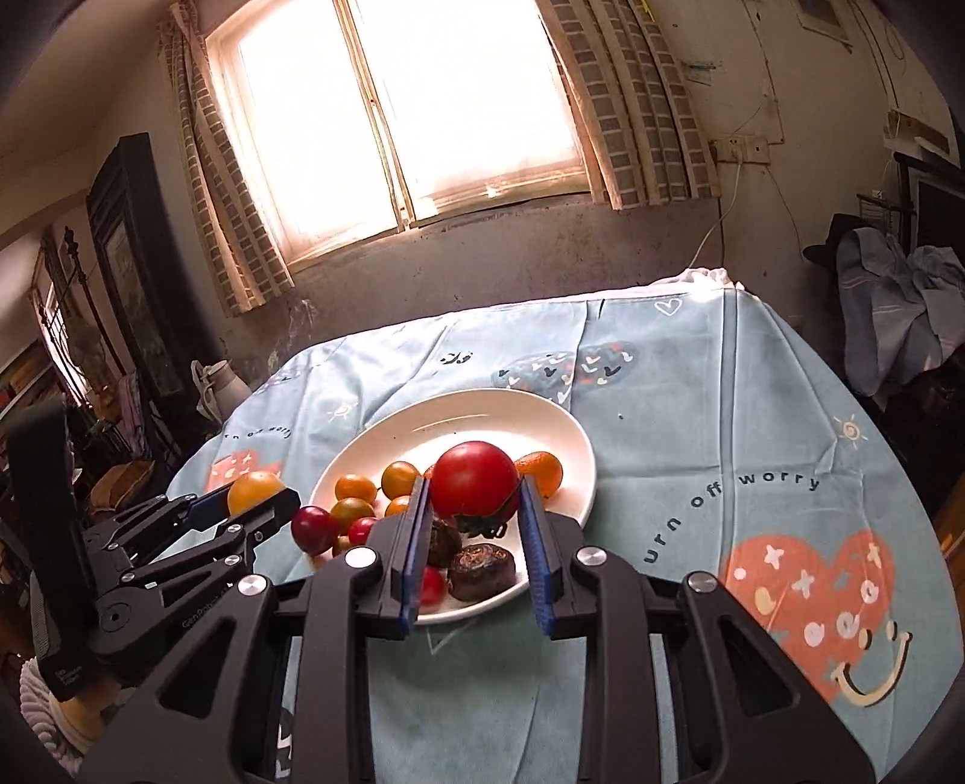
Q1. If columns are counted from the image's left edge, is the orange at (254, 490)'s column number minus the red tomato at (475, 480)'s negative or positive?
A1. negative

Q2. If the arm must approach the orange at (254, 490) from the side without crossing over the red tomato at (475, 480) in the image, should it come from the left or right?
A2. left

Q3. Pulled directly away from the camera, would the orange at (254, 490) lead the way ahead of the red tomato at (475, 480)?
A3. yes

